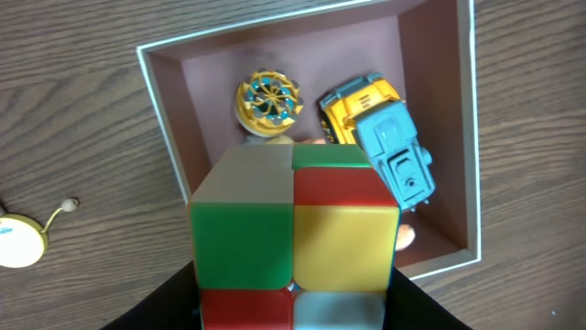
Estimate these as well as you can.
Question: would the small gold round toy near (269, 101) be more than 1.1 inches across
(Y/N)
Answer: Y

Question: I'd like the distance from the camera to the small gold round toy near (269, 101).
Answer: 223 millimetres

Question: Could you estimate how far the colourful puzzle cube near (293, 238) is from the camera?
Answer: 67 millimetres

